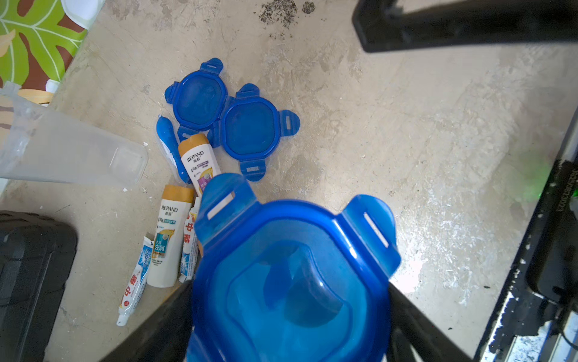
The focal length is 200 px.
For the toothpaste tube at (137, 283), what's the left/right correction for the gripper? In centimeters, please. Positive means right.
-19.8
How far left or right of the fingertips is the blue clip lid at (195, 96)? In centimeters, please. Count right as positive.
-13.4
Is the toothpaste tube at (137, 283) still farther away than 20 cm along the line the tool tip is pointing?
no
Determine if the end effector, advanced 20 cm along its pointing direction, would still be short of the blue clip lid at (195, 96).
yes
